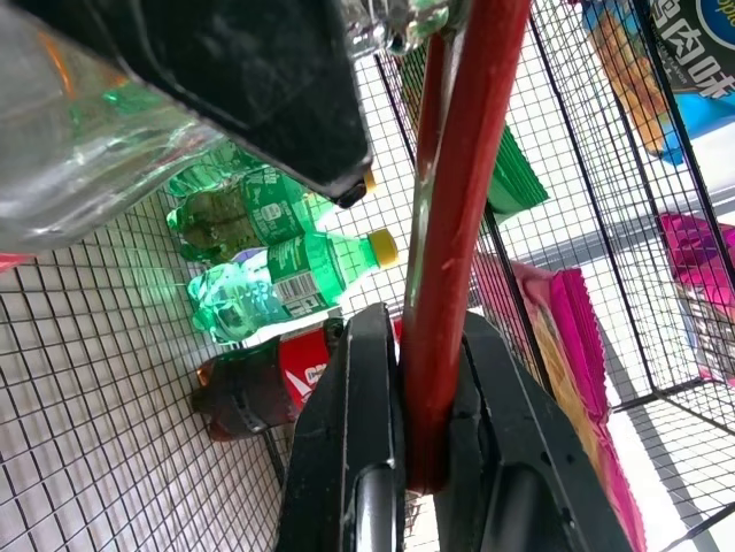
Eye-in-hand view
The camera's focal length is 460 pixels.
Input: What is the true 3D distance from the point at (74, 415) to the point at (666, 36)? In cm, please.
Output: 37
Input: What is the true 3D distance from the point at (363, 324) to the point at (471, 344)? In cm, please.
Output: 2
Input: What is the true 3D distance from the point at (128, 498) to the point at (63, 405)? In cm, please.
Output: 6
